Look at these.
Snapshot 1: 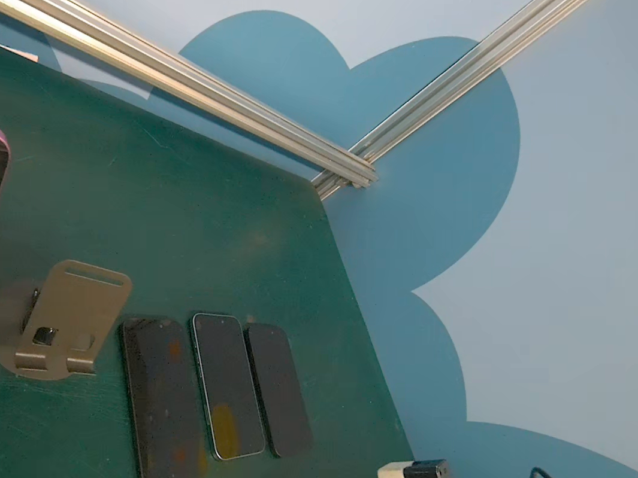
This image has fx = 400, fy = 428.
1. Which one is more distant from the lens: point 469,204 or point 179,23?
Farther: point 469,204
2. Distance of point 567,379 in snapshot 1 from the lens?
Depth: 626 millimeters.
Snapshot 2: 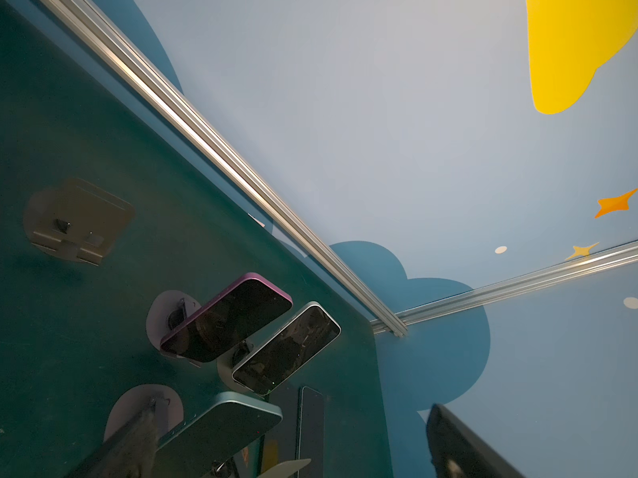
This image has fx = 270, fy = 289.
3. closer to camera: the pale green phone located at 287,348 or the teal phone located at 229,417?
I'd say the teal phone.
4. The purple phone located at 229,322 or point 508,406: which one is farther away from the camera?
Probably point 508,406.
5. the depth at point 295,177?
Close to 515 millimeters.
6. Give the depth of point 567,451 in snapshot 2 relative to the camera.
That's 570 millimeters.
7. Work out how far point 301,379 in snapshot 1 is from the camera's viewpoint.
Approximately 522 millimeters.
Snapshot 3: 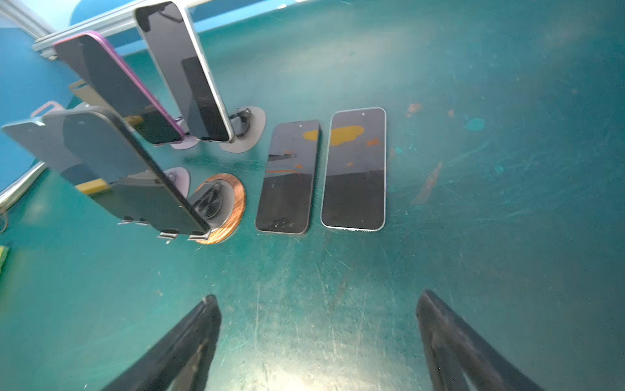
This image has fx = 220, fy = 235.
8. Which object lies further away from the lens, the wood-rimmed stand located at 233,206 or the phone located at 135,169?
Looks like the wood-rimmed stand.
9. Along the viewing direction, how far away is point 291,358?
212 millimeters.
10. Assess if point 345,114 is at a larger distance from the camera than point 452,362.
Yes
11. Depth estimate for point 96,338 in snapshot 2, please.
Looks like 248 millimeters.
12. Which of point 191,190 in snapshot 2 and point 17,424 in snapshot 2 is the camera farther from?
That's point 191,190 in snapshot 2.
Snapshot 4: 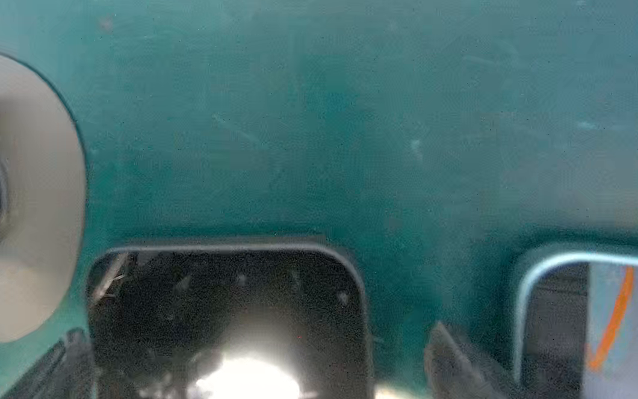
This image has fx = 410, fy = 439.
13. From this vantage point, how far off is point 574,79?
95 millimeters.
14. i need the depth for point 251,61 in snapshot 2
That's 379 millimeters.
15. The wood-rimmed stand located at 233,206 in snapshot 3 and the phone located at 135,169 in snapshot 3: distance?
My estimate is 120 millimeters.
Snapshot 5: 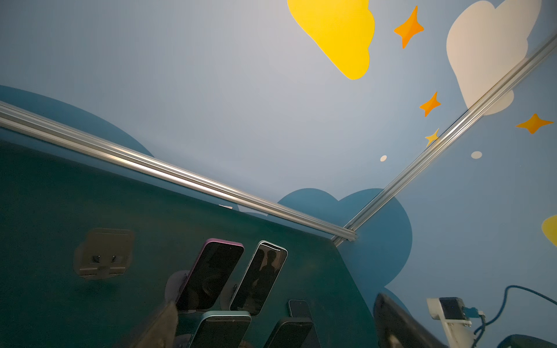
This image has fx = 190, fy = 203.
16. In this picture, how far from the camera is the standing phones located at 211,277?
Close to 327 millimeters.
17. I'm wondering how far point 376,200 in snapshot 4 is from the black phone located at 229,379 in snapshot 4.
Roughly 55 millimeters.
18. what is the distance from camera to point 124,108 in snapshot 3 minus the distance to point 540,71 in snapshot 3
Depth difference is 54 millimeters.
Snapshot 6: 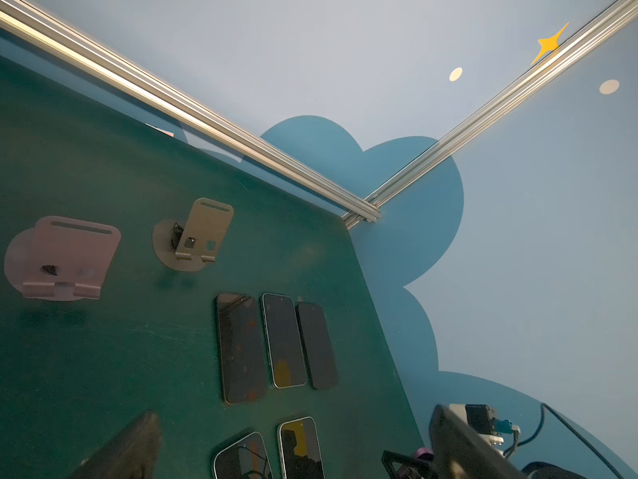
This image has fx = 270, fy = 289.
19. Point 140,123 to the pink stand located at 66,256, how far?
Estimated: 319 millimeters.
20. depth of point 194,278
About 372 millimeters.
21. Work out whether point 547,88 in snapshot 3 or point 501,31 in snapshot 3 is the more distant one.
Point 501,31 in snapshot 3 is more distant.
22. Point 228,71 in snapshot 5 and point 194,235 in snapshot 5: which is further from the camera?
Probably point 194,235 in snapshot 5.
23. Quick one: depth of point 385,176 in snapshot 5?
Around 769 millimeters.
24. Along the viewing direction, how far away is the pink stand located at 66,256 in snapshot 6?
It's roughly 205 millimeters from the lens.
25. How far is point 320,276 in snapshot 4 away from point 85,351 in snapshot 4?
57 millimeters
